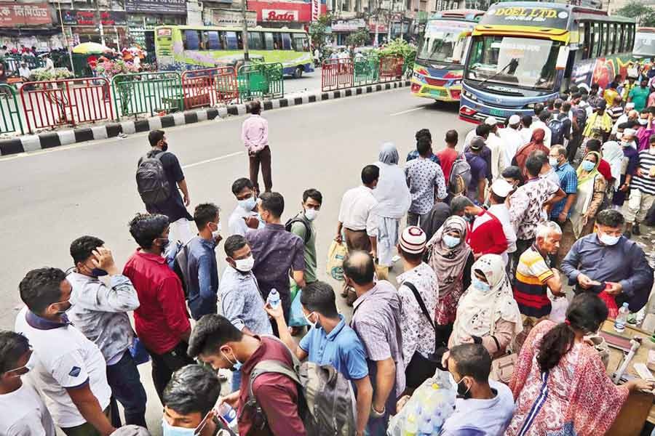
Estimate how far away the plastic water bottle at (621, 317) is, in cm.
330.7
